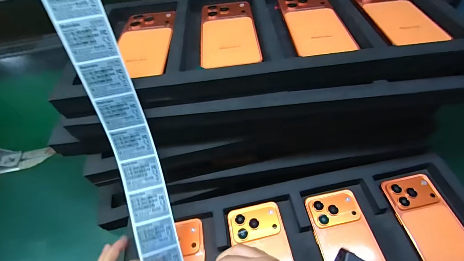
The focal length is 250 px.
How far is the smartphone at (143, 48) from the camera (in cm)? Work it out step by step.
Edges: (146, 13), (146, 77)
True span parallel to the image plane ≈ 8.5 cm
Span in the image = 77 - 13 = 64 px
Depth = focal length × true span / span in the image = 250 × 8.5 / 64 = 33.2 cm
